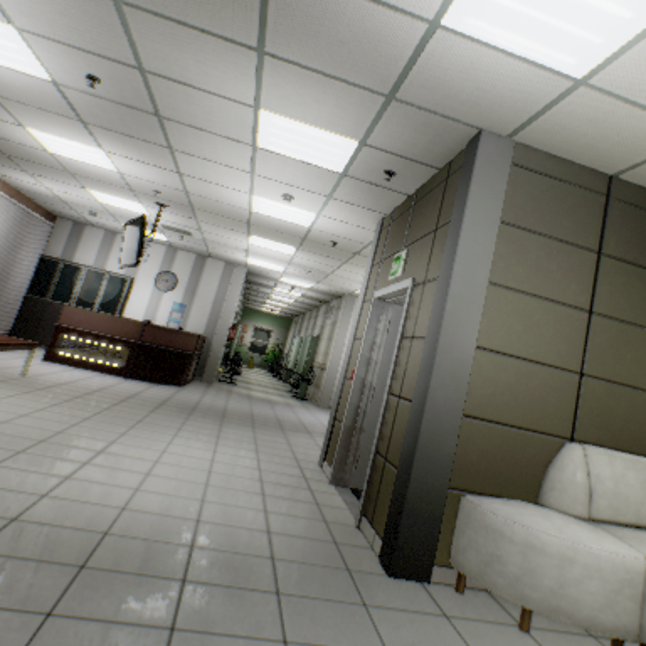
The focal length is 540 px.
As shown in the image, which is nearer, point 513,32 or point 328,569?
point 513,32

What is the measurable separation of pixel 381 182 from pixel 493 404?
2.92m

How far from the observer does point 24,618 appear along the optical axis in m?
2.53

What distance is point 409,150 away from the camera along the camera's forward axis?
15.6 feet

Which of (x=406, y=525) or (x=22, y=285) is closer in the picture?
(x=406, y=525)

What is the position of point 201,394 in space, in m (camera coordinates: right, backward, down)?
(-2.49, -12.19, 1.42)

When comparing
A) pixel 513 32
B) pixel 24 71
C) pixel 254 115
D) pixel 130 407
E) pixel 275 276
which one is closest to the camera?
pixel 513 32

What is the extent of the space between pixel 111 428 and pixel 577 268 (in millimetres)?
5325

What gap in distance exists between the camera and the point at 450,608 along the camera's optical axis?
3466 millimetres

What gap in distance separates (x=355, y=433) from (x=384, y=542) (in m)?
2.20

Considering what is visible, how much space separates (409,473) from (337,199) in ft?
13.4

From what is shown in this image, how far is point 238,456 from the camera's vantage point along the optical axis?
659 centimetres

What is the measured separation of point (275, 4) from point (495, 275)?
242 centimetres

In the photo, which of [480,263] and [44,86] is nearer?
[480,263]

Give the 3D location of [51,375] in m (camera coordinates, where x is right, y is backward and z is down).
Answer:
(-4.45, -9.89, 0.79)

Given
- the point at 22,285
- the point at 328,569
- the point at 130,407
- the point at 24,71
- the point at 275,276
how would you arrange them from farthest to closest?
the point at 275,276 → the point at 22,285 → the point at 130,407 → the point at 24,71 → the point at 328,569

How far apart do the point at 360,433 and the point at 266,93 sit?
12.3 ft

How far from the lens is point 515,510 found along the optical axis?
11.5 feet

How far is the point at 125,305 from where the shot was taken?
15.1 metres

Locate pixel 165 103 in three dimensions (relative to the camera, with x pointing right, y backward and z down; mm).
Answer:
(-1507, -5243, -2157)

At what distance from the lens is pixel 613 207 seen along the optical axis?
13.6 feet

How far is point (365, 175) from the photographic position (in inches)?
225

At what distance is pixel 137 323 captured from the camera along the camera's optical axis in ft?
39.2
